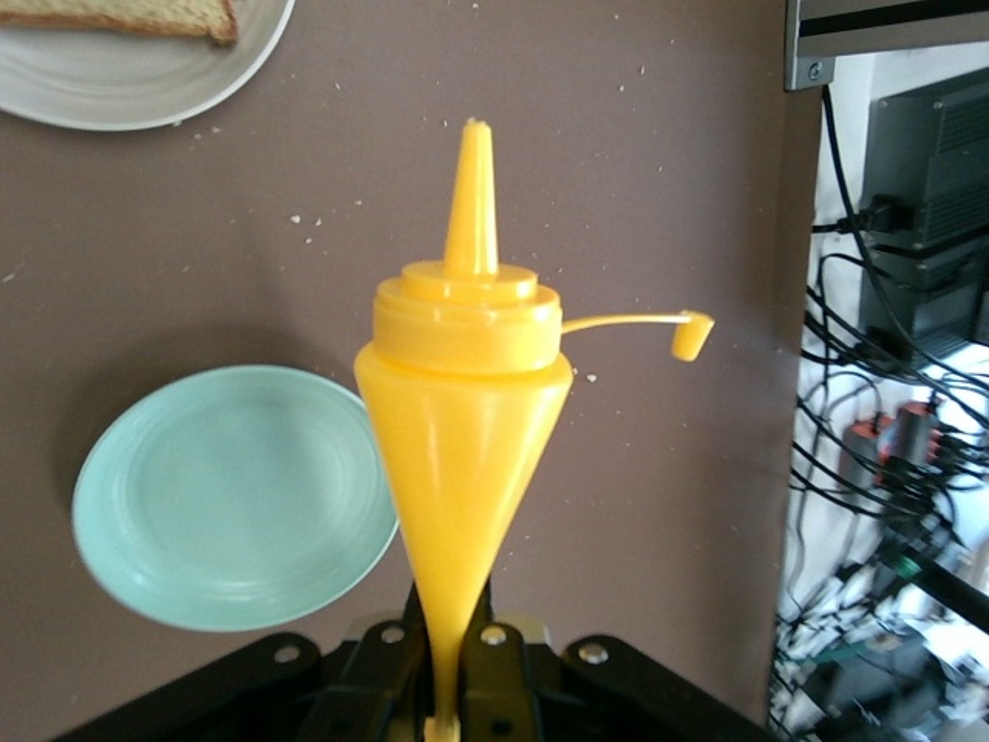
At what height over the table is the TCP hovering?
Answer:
approximately 26.1 centimeters
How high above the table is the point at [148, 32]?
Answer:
approximately 1.9 centimeters
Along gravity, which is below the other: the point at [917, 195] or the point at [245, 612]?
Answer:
the point at [245, 612]
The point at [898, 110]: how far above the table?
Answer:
approximately 1.7 centimeters
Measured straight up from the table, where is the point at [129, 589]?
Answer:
approximately 2.3 centimeters
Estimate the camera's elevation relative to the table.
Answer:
approximately 38.3 centimeters
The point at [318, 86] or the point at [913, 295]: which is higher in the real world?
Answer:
the point at [913, 295]
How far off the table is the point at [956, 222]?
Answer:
approximately 5.3 centimeters
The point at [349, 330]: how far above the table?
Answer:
approximately 0.0 centimeters
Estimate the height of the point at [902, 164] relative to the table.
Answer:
approximately 2.8 centimeters
